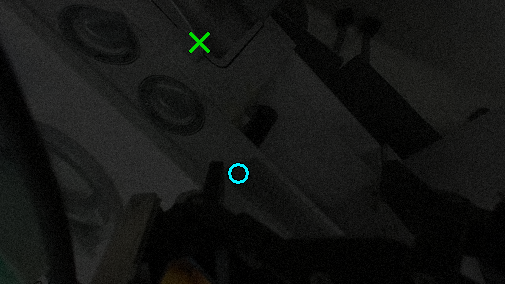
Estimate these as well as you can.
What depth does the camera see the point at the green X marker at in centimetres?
27.3 centimeters
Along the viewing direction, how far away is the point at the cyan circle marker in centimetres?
23.2 centimeters
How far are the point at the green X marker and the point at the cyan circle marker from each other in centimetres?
13.2 centimeters
